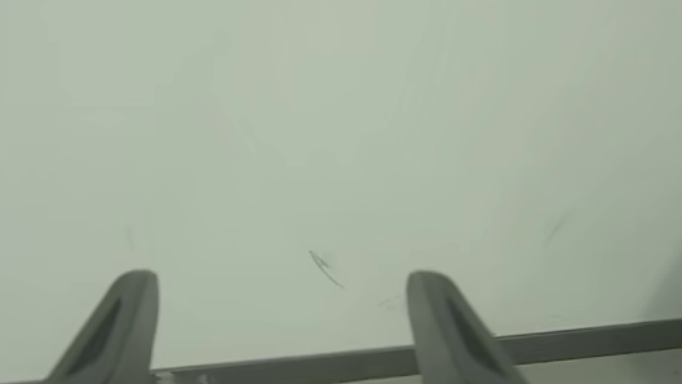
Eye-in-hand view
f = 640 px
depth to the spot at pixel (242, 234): 646 mm
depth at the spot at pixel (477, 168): 640 mm
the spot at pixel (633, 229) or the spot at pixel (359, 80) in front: the spot at pixel (359, 80)
